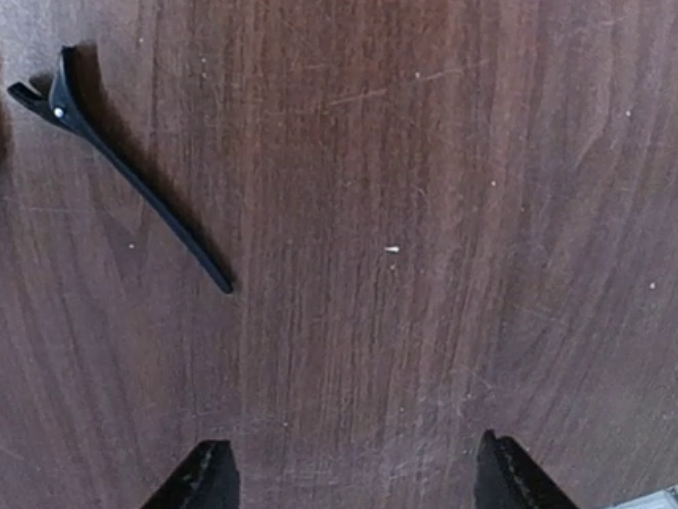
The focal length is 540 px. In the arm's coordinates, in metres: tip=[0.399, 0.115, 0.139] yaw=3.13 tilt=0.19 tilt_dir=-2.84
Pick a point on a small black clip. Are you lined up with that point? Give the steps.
Small black clip: at (60, 110)
Going straight down, the gripper lands at: (295, 211)
Offset right in the image ≈ -0.080 m
Offset up in the image ≈ 0.050 m
Image right, in the arm's axes = (cos(yaw), sin(yaw)) = (cos(3.13), sin(3.13)) = (-1.000, 0.012)
Image up, in the arm's axes = (-sin(yaw), cos(yaw)) = (-0.012, -1.000)
Move = offset right × image right + offset up × image up = -0.080 × (-1.000, 0.012) + 0.050 × (-0.012, -1.000) = (0.079, -0.051) m
New position = tip + move = (0.399, 0.115) + (0.079, -0.051) = (0.478, 0.064) m
Length of the move = √(0.079² + (-0.051)²) = 0.094 m
Lined up (within 0.02 m)? 0.094 ≥ 0.02, so no
